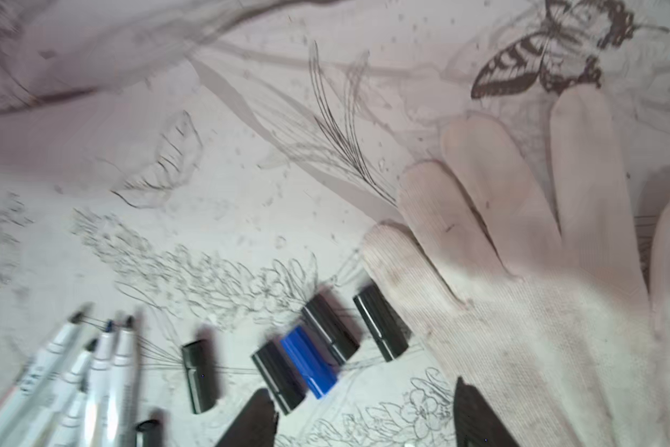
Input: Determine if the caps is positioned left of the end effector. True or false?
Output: true
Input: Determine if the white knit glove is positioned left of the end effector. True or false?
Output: false
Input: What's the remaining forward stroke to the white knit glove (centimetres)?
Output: 7.5 centimetres forward.
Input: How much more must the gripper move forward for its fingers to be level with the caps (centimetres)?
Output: Approximately 7.5 centimetres.
